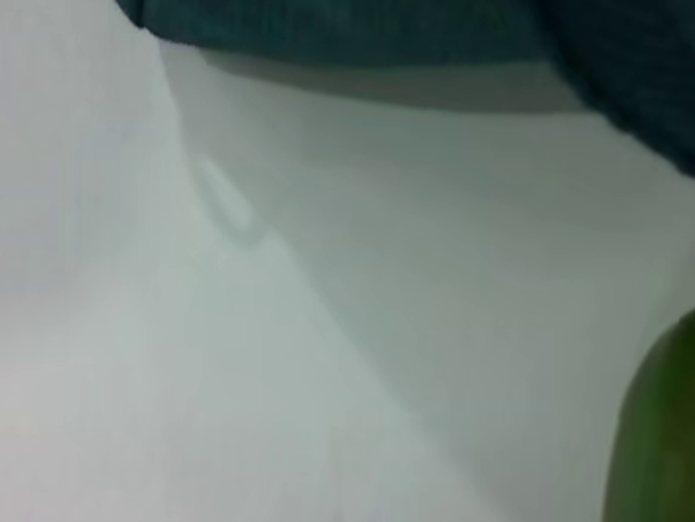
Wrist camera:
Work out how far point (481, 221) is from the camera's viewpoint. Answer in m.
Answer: Approx. 0.209 m.
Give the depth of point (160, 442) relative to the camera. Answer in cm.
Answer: Approx. 20.9 cm.
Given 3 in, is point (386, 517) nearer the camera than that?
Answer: No.
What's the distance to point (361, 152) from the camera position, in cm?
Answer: Approx. 21.2 cm.
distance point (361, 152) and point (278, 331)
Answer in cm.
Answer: Approx. 3.5 cm.
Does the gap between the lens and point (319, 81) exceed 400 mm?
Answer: No.
